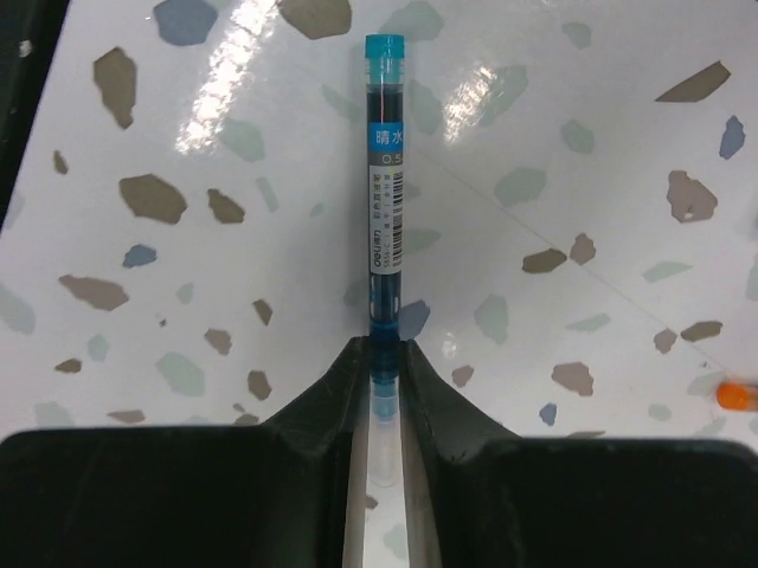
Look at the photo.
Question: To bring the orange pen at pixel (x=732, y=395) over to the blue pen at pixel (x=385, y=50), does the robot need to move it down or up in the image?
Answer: up

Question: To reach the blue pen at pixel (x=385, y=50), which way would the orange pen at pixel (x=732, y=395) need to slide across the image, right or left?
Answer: left

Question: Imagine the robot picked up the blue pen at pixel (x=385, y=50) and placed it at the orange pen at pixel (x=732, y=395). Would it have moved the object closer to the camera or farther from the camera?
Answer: farther

